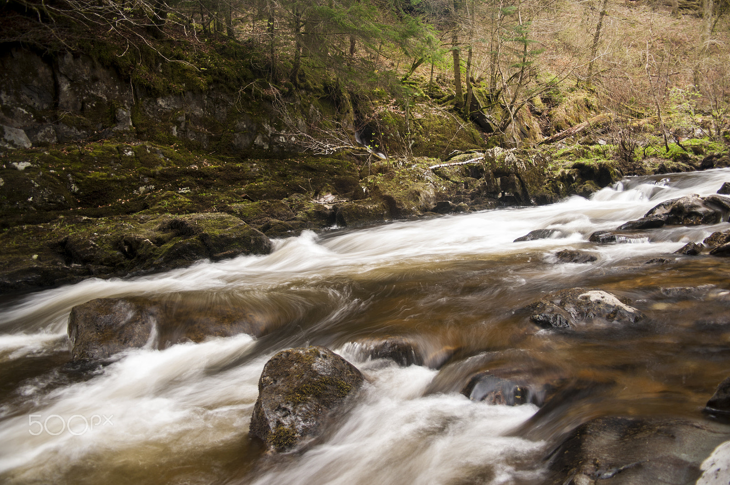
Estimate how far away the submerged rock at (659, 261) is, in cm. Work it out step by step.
Endpoints: (645, 262), (675, 261)
Physical size ≈ 37.4 cm
Size in the image = √((675 − 645)² + (262 − 261)²) = 30 px
Focal length ≈ 390 px
Depth = focal length × physical size / size in the image = 390 × 37.4 / 30 = 486.2 cm
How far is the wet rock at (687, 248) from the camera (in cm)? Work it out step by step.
Endpoints: (673, 252), (704, 247)
Physical size ≈ 40.2 cm
Size in the image = √((704 − 673)² + (252 − 247)²) = 31 px
Depth = focal length × physical size / size in the image = 390 × 40.2 / 31 = 505.7 cm
